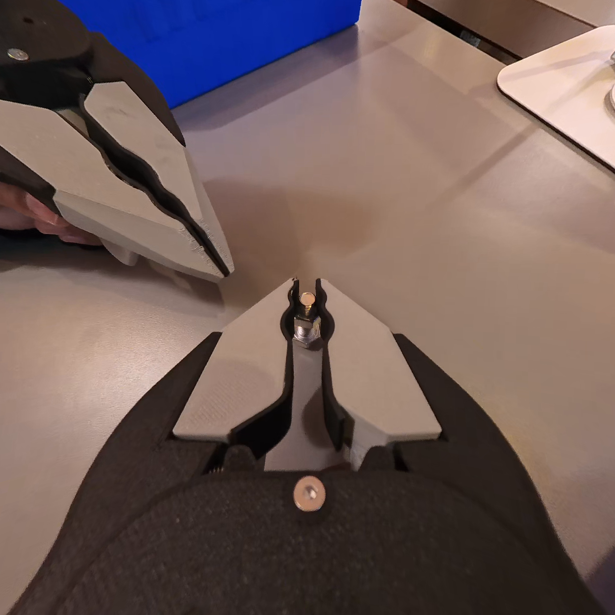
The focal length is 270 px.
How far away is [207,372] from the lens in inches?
3.14

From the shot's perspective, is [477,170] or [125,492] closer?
[125,492]

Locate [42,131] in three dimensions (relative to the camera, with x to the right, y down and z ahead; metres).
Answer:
(-0.101, -0.067, 0.104)

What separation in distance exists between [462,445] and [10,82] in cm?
20.0

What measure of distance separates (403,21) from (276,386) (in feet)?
1.420

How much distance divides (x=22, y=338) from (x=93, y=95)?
0.534 ft

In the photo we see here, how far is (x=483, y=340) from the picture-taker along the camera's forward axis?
0.160 meters

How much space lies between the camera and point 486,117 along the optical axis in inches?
9.27

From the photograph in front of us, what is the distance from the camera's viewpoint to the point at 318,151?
9.21 inches

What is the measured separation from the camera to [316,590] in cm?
3.9

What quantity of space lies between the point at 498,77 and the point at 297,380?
1.070ft

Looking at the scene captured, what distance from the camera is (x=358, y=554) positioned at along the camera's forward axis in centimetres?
4.3

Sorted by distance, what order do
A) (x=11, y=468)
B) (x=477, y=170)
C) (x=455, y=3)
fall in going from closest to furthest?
1. (x=11, y=468)
2. (x=477, y=170)
3. (x=455, y=3)

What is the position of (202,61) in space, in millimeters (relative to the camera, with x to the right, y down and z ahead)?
(-97, -228, 253)

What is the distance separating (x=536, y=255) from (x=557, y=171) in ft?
0.276

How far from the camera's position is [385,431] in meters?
0.064

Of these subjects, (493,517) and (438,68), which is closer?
(493,517)

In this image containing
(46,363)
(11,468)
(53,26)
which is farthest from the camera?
(46,363)

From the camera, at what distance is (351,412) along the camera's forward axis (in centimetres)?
6.8

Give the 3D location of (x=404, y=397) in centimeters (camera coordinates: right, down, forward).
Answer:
(2.6, 2.4, 7.3)

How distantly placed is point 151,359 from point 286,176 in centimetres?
17.1

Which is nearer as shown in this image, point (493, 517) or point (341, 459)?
point (493, 517)

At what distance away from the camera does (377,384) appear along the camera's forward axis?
0.250 ft
